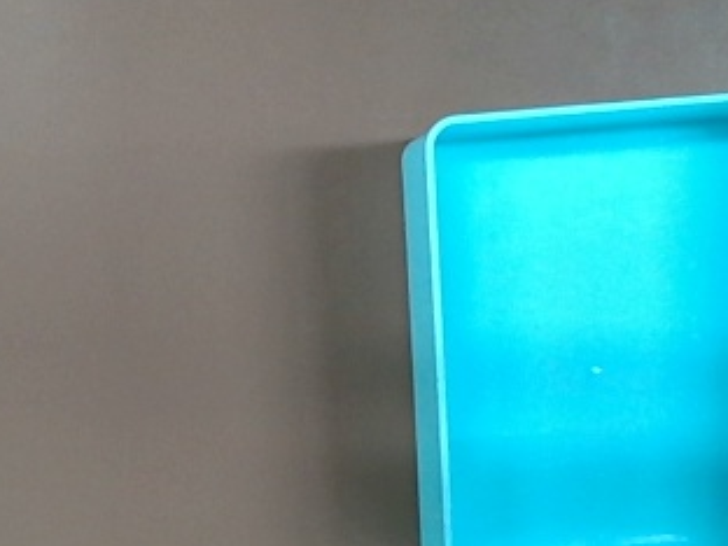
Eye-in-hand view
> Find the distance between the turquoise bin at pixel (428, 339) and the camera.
495 mm
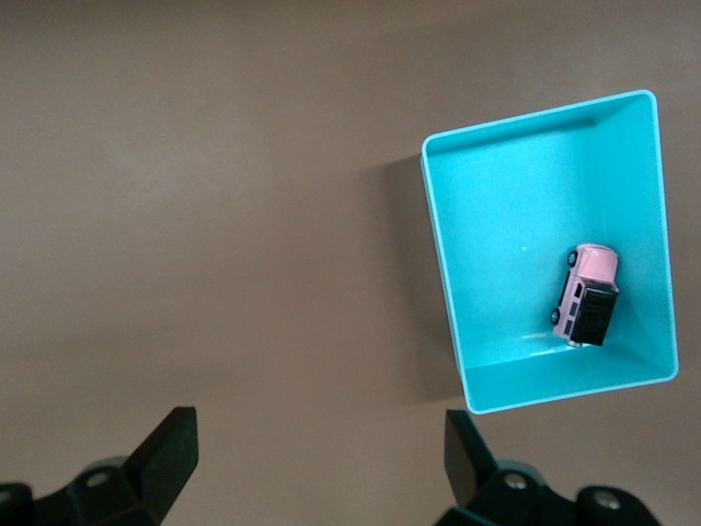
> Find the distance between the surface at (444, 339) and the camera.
582 mm
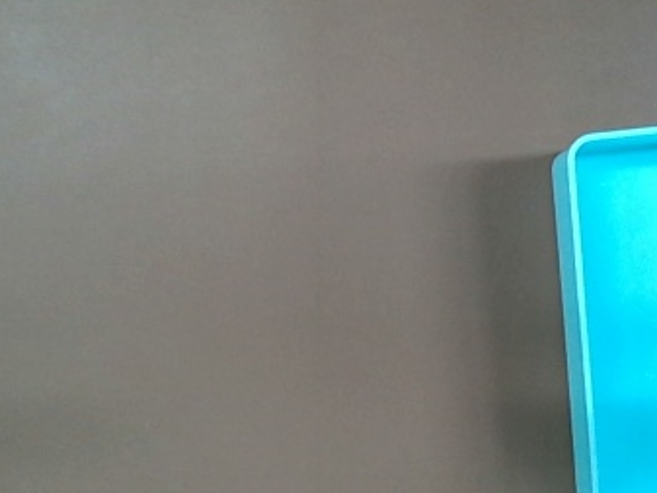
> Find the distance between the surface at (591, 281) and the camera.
526 mm
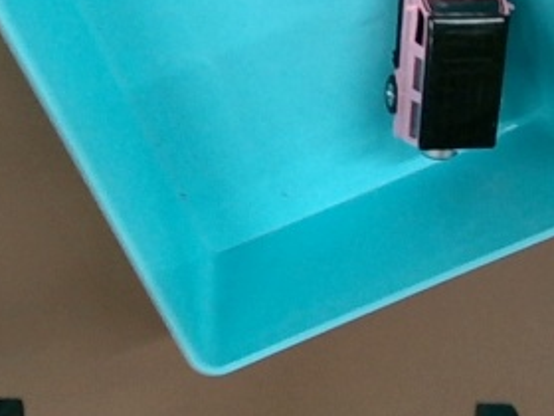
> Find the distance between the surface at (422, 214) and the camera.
412 mm
